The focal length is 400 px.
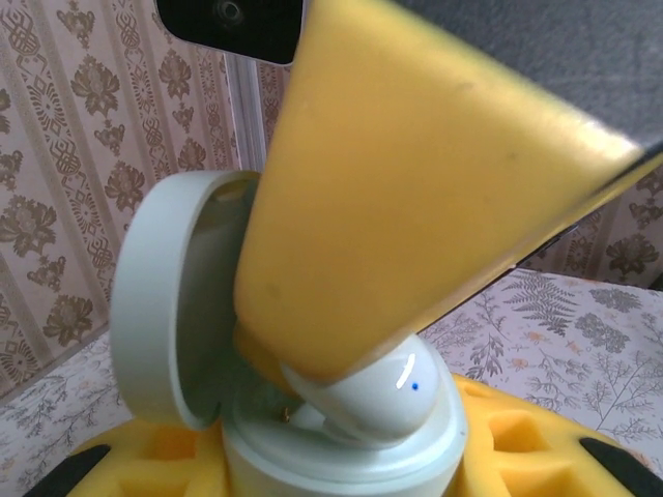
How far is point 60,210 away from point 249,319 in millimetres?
564

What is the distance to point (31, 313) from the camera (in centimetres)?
48.6

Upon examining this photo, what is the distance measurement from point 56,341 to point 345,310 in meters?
0.610

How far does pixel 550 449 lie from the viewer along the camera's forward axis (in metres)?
0.060

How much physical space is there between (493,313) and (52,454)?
521mm

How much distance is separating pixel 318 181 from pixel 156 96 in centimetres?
66.2

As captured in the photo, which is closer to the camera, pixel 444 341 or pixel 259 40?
pixel 259 40

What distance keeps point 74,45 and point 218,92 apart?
0.263m

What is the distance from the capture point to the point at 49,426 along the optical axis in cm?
40.8

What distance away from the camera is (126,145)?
0.570 metres

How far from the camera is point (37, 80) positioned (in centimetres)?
45.2

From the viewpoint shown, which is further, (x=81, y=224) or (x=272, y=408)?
(x=81, y=224)

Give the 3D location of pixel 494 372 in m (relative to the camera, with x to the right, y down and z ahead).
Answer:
(0.179, 0.138, 0.451)

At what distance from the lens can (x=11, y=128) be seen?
437 millimetres

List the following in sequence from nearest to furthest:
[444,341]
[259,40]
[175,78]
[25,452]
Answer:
[259,40] → [25,452] → [444,341] → [175,78]

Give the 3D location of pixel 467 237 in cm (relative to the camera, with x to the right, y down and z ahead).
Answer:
(1.2, -0.1, 3.6)

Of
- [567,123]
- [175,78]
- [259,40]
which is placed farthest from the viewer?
[175,78]

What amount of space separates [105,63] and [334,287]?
0.616 metres

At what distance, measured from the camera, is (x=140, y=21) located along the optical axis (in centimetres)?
55.6

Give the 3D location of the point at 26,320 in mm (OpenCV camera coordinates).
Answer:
(-372, 86, 480)

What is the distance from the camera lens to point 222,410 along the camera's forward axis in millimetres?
63

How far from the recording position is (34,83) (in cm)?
45.0

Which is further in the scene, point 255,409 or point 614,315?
point 614,315
